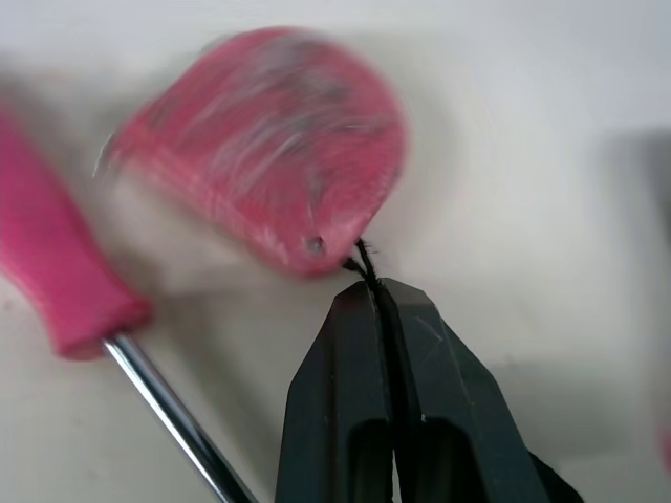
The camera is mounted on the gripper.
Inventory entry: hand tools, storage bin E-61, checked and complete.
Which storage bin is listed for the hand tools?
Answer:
Bin E-61
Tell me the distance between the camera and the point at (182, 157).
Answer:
9.0 cm
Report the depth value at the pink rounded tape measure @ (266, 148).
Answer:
9.1 cm
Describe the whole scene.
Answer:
A black gripper reaches in over a pale surface, with its tips by a black cord next to a scuffed, rounded pink object. To the left is a screwdriver with a pink handle and a shiny metal shaft. The pink object looks blurred, and there are soft shadows on the surface.
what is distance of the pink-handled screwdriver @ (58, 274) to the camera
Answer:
8.6 cm
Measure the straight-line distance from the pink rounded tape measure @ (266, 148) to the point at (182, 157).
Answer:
1.8 cm
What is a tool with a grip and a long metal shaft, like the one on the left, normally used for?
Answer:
It is normally used for turning screws to tighten or loosen them.
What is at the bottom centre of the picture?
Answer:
Black gripper jaws
